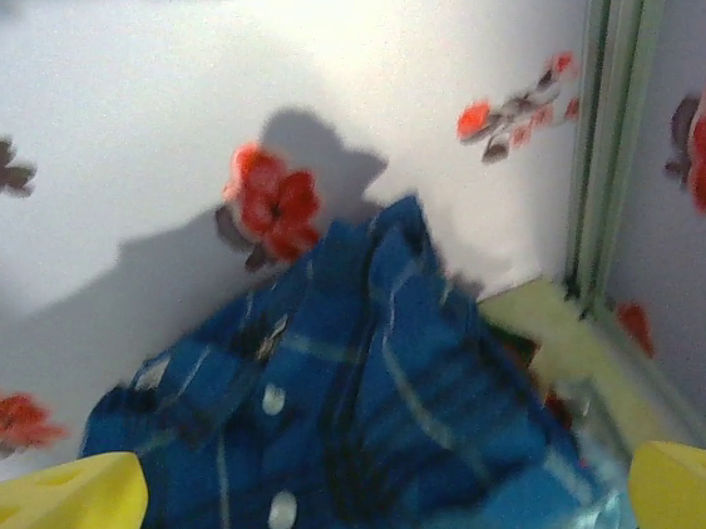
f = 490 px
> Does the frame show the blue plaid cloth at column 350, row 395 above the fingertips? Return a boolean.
true
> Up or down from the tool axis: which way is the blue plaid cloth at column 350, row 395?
down
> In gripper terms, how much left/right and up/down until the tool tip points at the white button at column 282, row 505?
4.6 cm to the left; 12.0 cm down
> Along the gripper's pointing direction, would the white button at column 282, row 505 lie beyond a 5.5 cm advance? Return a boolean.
true
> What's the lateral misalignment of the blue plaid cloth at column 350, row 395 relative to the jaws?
1.6 cm to the left
